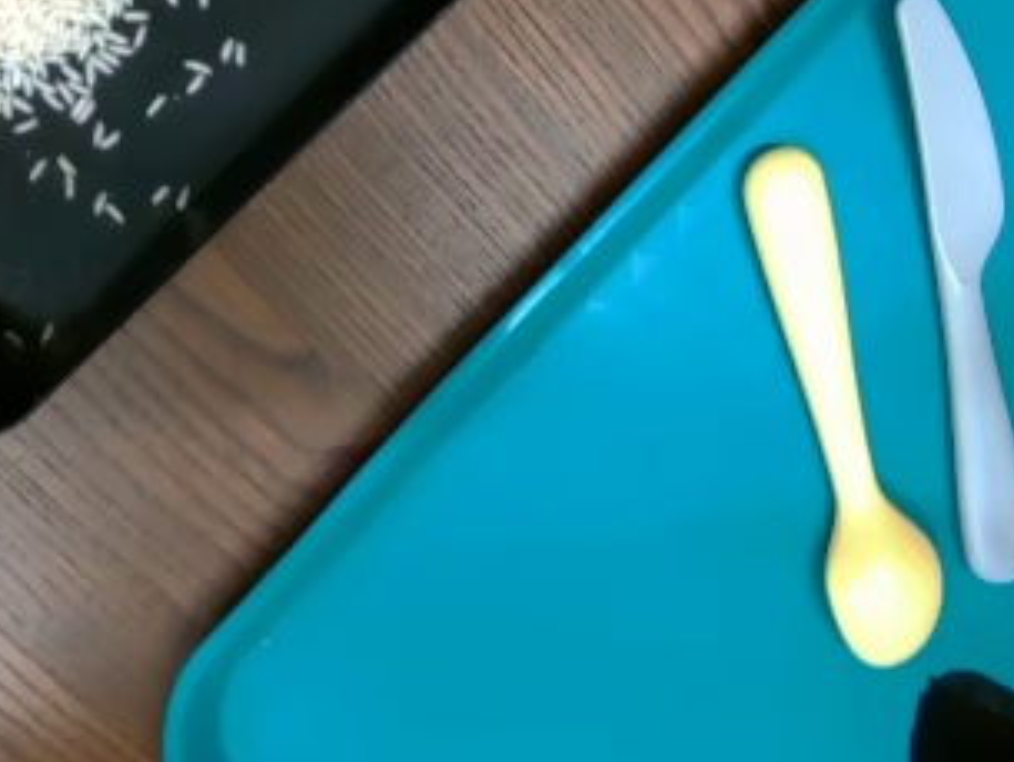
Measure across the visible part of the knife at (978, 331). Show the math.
Real size ≈ 17.0 cm
Endpoints: (938, 1), (1009, 579)
Size in pixels = √((1009 − 938)² + (579 − 1)²) = 582 px
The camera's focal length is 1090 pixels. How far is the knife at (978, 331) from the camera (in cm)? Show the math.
Depth = focal length × real size / size in pixels = 1090 × 17.0 / 582 = 31.8 cm
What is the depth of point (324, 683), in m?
0.31
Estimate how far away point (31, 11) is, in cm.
26.8
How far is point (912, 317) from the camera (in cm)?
30.8
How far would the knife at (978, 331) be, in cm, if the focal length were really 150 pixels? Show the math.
Depth = focal length × real size / size in pixels = 150 × 17.0 / 582 = 4.4 cm
